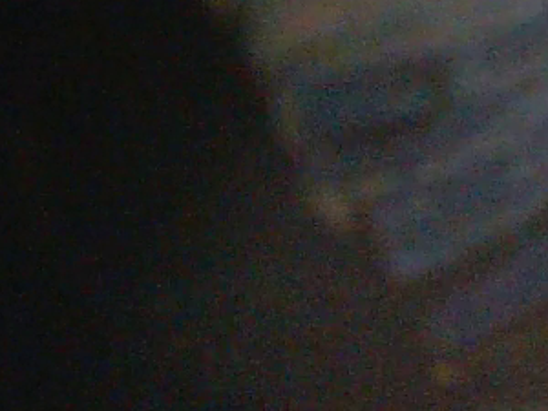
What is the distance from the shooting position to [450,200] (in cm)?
4.6

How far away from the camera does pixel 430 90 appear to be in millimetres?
43

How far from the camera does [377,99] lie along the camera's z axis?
0.139 feet

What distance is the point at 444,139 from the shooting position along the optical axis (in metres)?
0.045

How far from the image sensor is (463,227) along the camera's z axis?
0.047 meters

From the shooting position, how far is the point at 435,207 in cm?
4.6

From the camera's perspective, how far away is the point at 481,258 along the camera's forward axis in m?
0.048

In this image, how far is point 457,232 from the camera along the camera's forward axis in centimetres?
4.7
